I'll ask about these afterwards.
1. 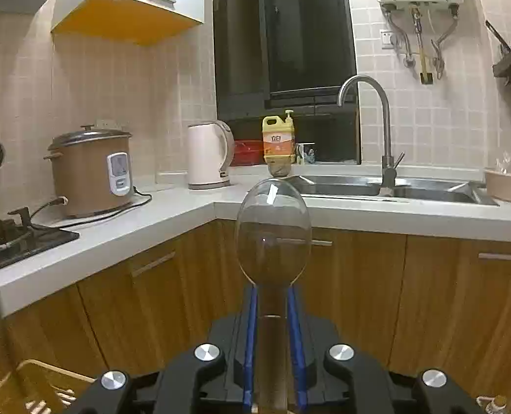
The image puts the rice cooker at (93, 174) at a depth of 76.4 cm.
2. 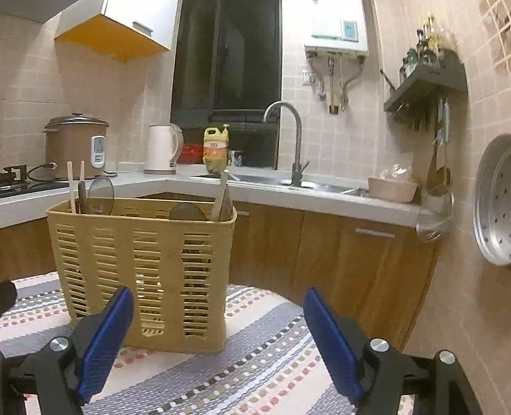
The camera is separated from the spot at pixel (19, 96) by 71.0 cm.
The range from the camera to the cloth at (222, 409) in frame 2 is 17.5 cm.
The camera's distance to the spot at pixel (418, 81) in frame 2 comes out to 63.9 cm.
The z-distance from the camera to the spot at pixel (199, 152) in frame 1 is 107.8 cm.
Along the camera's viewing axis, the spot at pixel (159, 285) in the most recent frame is 22.0 cm out.
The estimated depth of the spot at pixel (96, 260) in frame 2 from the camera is 20.8 cm.
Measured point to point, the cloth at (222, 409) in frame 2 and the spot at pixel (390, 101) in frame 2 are 119.1 cm apart.
